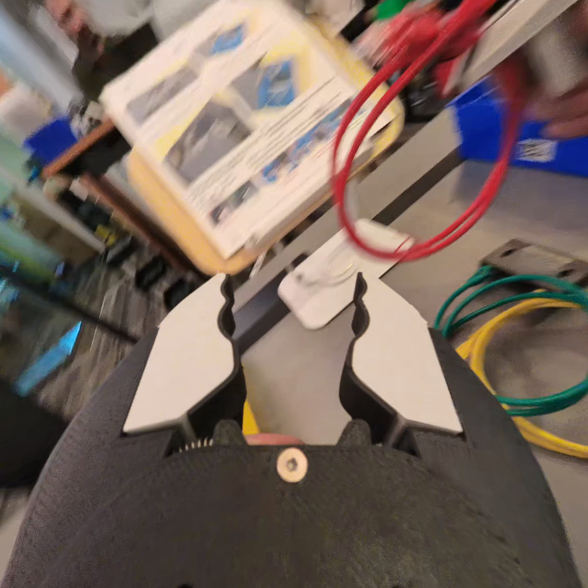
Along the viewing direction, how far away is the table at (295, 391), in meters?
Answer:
0.357 m
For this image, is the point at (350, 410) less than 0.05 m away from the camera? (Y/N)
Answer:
N
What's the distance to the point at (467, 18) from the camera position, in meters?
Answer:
0.126 m
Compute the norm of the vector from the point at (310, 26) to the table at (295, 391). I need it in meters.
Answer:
0.515 m
